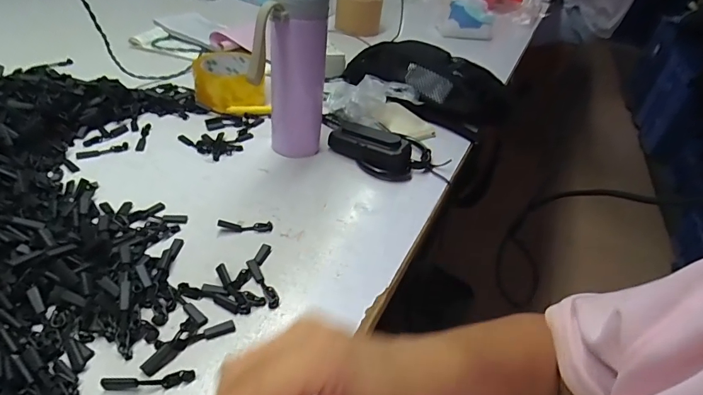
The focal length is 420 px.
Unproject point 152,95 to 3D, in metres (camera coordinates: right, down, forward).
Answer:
(-0.284, -0.145, 0.599)

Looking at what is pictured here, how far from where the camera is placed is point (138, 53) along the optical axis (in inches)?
30.21

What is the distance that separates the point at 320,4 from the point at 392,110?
249 millimetres

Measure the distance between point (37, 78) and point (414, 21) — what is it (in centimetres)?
89.9

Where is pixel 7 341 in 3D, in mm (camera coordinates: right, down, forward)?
(-248, 104, 303)

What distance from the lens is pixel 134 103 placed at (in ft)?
1.896

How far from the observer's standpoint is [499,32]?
109.4 cm

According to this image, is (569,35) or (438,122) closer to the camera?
(438,122)

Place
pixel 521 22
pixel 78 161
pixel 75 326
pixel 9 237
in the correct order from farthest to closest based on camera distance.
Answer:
1. pixel 521 22
2. pixel 78 161
3. pixel 9 237
4. pixel 75 326

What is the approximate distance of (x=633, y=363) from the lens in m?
0.242

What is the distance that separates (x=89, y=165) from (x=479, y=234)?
1.889ft

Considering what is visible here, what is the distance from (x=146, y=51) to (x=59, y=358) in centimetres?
61.8

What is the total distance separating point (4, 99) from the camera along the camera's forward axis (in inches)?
18.85

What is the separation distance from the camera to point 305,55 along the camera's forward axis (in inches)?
19.05

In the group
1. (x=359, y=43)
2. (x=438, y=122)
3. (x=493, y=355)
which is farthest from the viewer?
(x=359, y=43)

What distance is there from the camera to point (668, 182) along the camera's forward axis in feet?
6.308

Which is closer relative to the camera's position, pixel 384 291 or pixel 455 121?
pixel 384 291

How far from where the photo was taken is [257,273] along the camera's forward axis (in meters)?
0.386

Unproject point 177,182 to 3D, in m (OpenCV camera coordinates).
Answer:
(-0.202, -0.018, 0.489)

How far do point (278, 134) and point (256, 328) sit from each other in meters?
0.286

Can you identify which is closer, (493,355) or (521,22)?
(493,355)

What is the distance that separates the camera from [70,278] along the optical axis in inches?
13.25

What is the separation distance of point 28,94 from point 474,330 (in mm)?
547
